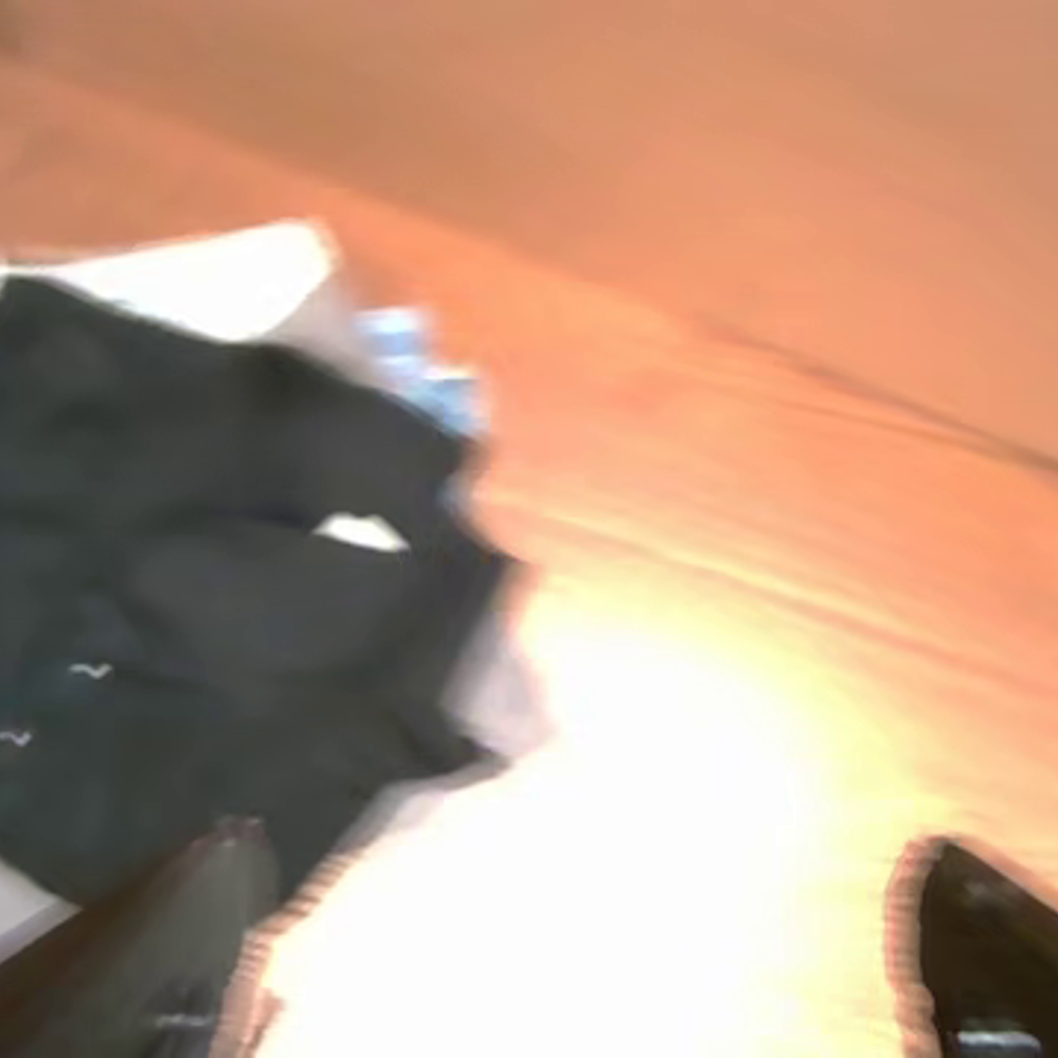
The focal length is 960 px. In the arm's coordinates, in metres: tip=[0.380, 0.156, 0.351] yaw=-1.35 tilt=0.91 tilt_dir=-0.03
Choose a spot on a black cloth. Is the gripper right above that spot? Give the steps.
Black cloth: pixel (130, 662)
Going straight down, the gripper lands at: (321, 930)
Offset right in the image ~ -0.082 m
Offset up in the image ~ 0.083 m
Image right, in the arm's axes = (cos(yaw), sin(yaw)) = (cos(-1.35), sin(-1.35)) = (0.219, -0.976)
Image up, in the arm's axes = (-sin(yaw), cos(yaw)) = (0.976, 0.219)
Move = offset right * image right + offset up * image up = -0.082 * (0.219, -0.976) + 0.083 * (0.976, 0.219) = (0.063, 0.098) m
New position = tip + move = (0.380, 0.156) + (0.063, 0.098) = (0.443, 0.254) m
Length of the move = sqrt(0.063**2 + 0.098**2) = 0.117 m
Lined up (within 0.02 m)? 0.117 >= 0.02, so no
